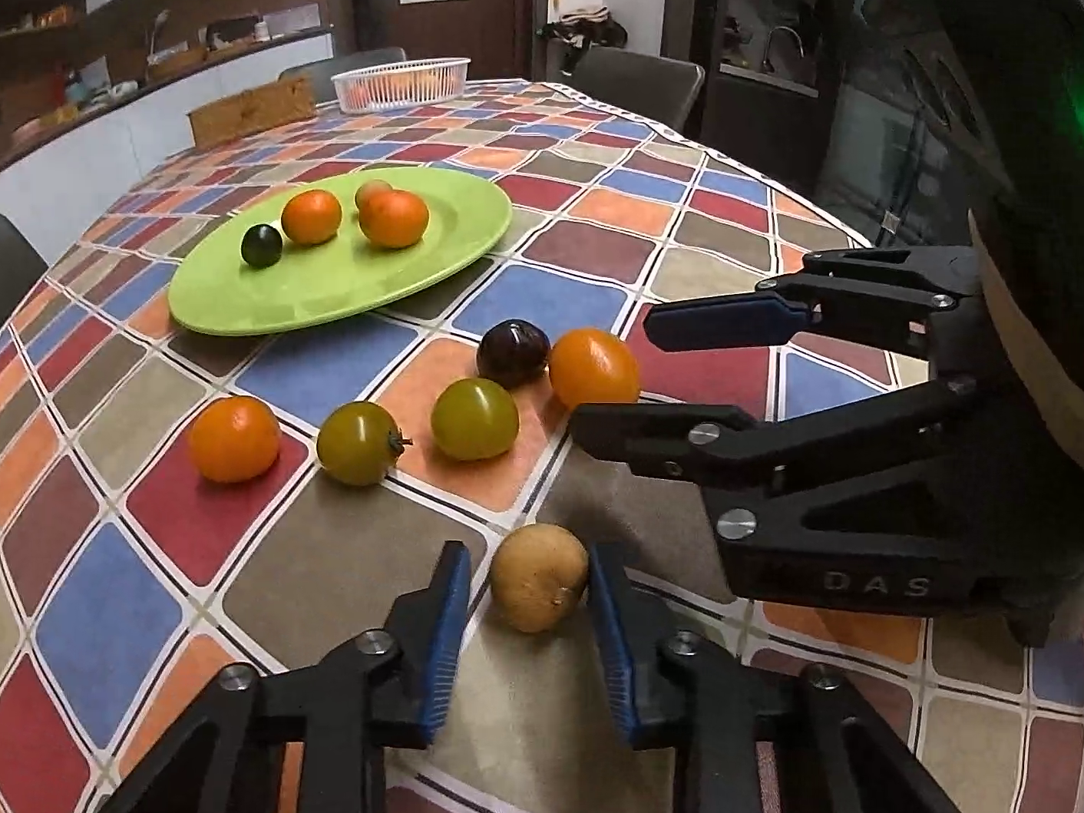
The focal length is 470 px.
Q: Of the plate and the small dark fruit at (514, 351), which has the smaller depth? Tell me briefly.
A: The small dark fruit, it seems.
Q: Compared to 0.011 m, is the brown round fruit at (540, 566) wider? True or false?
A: true
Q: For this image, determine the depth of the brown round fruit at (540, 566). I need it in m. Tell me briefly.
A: 0.11 m, roughly.
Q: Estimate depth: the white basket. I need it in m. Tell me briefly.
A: The white basket sits about 0.59 m away.
